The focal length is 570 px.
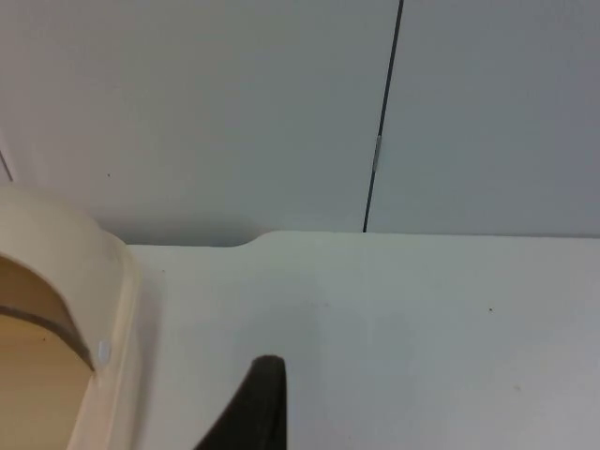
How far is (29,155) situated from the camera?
0.614m

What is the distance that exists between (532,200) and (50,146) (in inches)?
20.95

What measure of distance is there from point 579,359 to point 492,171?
213 mm

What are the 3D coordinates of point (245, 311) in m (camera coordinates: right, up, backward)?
(-0.058, -0.076, -0.613)

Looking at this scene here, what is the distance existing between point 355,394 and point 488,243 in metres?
0.272

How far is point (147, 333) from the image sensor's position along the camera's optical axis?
59.1 cm

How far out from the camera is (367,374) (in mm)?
562

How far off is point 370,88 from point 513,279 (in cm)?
28.1

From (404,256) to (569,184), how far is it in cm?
19.6

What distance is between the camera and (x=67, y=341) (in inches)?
14.69

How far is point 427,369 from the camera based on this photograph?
0.568m

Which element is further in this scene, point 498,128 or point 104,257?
point 498,128

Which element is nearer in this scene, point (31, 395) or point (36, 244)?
point (36, 244)

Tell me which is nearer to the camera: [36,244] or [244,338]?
[36,244]

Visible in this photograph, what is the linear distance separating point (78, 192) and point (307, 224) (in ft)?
0.874

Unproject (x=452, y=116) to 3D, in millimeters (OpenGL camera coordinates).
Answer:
(152, 124, -569)

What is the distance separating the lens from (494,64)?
524mm

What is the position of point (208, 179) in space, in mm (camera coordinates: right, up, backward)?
(-101, 69, -637)

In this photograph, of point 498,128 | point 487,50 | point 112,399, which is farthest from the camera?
point 498,128

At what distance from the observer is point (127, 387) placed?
454mm

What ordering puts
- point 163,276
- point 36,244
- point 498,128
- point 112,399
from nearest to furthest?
point 36,244 → point 112,399 → point 498,128 → point 163,276

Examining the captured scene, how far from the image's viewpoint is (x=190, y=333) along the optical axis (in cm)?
59.2

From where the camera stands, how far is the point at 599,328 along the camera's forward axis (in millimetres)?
610
